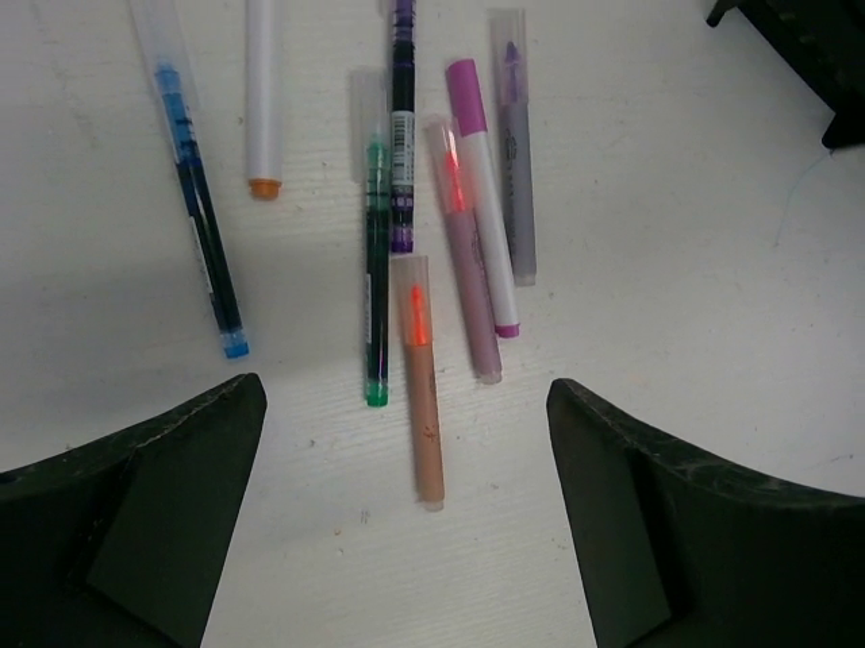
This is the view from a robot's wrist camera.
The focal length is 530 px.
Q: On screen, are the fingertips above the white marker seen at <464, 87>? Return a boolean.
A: False
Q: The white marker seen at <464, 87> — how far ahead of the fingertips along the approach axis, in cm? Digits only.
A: 14.0
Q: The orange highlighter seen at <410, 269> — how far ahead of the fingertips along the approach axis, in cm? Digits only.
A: 8.4
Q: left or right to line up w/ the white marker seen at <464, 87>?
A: right
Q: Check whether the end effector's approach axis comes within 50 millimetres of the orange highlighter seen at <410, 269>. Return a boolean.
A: True
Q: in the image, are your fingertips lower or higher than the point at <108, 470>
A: Higher
